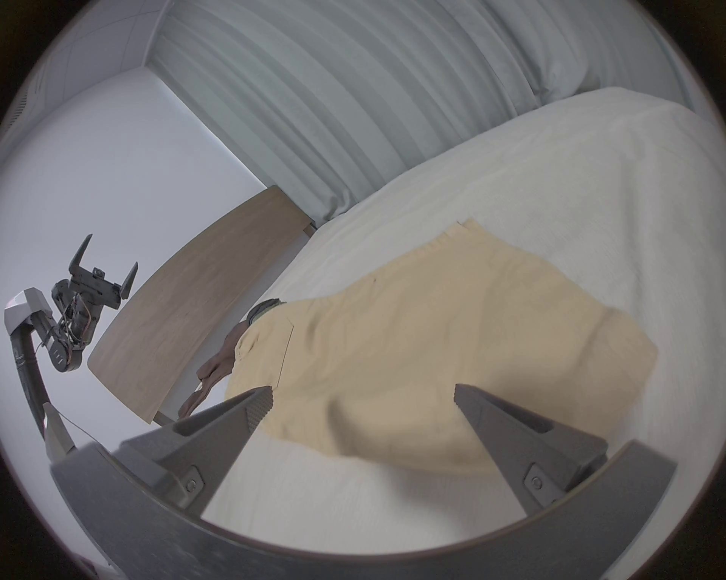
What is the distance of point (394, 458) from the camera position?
9.1cm

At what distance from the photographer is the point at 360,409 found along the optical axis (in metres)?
0.122

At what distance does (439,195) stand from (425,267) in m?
0.263

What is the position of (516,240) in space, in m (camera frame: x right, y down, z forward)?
(0.149, -0.048, 0.155)

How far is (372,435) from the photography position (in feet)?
0.350

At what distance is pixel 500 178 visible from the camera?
0.848 feet

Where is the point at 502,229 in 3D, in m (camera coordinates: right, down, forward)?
(0.154, -0.067, 0.181)

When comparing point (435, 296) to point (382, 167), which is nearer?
point (435, 296)

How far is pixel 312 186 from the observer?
3.777ft

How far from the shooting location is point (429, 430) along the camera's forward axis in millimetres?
91

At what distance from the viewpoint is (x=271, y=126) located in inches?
35.86

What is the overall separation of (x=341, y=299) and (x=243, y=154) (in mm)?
1447

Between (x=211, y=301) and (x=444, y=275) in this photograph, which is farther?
(x=211, y=301)

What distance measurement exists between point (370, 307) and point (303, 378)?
0.105 metres

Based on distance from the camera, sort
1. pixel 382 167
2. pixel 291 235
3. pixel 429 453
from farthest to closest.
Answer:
pixel 291 235 → pixel 382 167 → pixel 429 453

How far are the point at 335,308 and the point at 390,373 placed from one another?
14.7 centimetres

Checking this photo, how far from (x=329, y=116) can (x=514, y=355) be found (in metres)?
1.228

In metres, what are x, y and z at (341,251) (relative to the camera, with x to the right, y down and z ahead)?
(-0.058, -0.109, 0.540)

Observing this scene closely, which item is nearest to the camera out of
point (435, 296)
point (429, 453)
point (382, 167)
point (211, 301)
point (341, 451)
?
point (429, 453)

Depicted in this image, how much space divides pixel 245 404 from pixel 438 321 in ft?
0.440

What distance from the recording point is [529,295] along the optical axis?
10.7 centimetres

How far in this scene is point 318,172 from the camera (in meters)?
1.097
